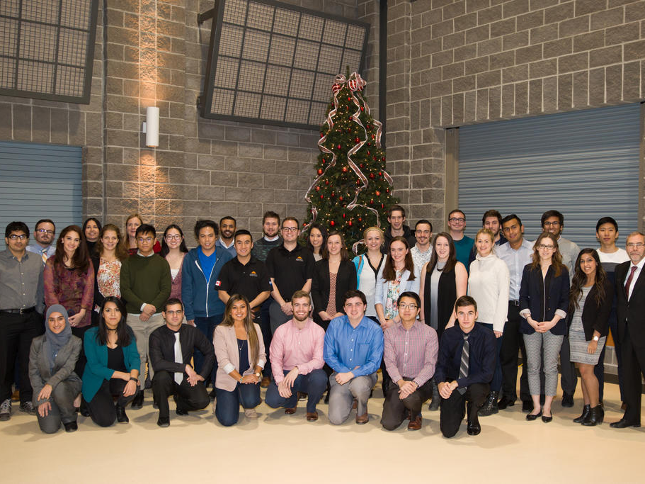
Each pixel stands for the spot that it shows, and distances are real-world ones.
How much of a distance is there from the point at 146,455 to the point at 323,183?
4.23 m

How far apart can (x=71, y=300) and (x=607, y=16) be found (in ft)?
19.3

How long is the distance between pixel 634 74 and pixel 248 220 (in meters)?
4.94

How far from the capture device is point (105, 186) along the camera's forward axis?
7.65 m

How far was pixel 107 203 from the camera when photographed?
7.61m

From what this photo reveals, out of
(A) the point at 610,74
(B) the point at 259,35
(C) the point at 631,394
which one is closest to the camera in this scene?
(C) the point at 631,394

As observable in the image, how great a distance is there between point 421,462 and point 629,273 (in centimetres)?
225

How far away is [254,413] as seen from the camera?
5.53 meters

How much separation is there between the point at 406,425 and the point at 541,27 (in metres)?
4.66

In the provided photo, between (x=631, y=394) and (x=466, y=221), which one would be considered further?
(x=466, y=221)

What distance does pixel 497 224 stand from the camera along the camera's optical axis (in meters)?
6.46

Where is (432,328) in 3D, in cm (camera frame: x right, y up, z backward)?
(91, -71, -551)

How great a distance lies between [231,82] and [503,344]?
479cm

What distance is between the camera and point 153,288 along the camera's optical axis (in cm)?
583

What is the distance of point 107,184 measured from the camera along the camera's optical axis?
7.62m

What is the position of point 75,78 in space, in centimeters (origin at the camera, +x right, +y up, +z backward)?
(-275, 182, -737)

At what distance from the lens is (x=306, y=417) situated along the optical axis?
5557mm

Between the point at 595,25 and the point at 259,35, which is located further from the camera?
the point at 259,35

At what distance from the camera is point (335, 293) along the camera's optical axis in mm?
6021

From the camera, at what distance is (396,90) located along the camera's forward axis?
29.2 ft

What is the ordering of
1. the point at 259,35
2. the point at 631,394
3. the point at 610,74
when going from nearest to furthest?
the point at 631,394
the point at 610,74
the point at 259,35

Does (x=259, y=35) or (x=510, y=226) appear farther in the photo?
(x=259, y=35)

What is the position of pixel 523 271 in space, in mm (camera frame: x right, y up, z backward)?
(1701, -246, -5650)
